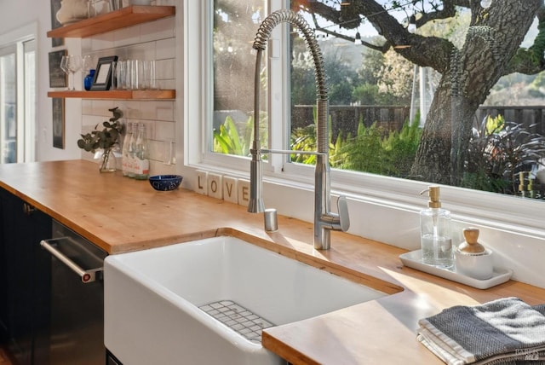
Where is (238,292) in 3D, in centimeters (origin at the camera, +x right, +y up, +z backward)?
(-11, -35, -183)

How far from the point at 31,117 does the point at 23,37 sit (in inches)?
32.4

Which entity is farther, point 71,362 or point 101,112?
point 101,112

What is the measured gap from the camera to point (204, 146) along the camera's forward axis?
2.69 meters

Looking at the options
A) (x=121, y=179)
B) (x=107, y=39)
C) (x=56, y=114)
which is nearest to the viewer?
(x=121, y=179)

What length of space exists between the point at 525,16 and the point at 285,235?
0.89 metres

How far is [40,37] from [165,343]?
14.2ft

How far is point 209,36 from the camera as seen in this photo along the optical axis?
2656mm

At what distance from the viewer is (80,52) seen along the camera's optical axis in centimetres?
396

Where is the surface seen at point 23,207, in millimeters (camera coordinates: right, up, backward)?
(-1082, -109, -2506)

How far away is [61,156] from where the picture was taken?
15.0ft

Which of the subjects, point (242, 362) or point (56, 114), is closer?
point (242, 362)

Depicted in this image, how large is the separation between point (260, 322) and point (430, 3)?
1.03 m

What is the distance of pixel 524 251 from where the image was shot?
1328mm

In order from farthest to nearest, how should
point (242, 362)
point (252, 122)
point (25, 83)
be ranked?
1. point (25, 83)
2. point (252, 122)
3. point (242, 362)

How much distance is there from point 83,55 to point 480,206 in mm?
3112

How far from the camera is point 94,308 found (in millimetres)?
1726

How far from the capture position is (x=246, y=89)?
8.11 feet

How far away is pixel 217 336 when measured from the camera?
3.53 feet

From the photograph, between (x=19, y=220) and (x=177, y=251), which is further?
(x=19, y=220)

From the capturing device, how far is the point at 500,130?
4.84 ft

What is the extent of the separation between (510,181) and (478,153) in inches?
4.8

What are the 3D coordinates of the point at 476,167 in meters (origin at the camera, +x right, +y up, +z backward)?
(0.54, 0.04, -1.54)
